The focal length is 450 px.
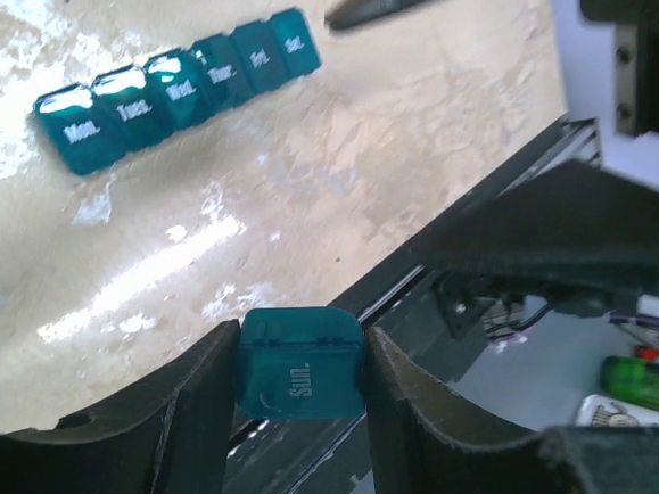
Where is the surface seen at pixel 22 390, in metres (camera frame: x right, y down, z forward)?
(-0.159, 0.074, 0.224)

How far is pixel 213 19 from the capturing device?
0.902 feet

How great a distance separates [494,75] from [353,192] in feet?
0.767

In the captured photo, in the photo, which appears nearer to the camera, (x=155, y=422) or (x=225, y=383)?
(x=155, y=422)

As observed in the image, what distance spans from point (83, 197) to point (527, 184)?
21.8 centimetres

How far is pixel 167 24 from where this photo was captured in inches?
10.14

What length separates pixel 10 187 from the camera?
216mm

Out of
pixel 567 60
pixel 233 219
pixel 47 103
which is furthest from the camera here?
pixel 567 60

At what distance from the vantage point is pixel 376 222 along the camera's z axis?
0.375m

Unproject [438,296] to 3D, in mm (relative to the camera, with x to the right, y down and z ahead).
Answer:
(104, 47, 422)

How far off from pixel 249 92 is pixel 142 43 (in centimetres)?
6.4

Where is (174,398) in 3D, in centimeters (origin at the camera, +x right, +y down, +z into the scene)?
(-2.9, 2.8, 8.1)

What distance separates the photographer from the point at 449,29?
0.416 meters

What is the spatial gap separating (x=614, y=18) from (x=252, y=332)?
0.141 m

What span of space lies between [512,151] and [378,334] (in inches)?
17.36

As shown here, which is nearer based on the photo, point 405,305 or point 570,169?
point 570,169

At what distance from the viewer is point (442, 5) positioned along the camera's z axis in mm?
408

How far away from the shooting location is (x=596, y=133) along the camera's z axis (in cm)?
62.2

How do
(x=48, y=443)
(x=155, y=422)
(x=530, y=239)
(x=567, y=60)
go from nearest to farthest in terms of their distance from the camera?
1. (x=48, y=443)
2. (x=155, y=422)
3. (x=530, y=239)
4. (x=567, y=60)

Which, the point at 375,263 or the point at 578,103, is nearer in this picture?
the point at 375,263

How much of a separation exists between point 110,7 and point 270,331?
214mm

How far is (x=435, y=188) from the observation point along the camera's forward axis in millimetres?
420

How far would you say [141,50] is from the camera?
25.0 cm
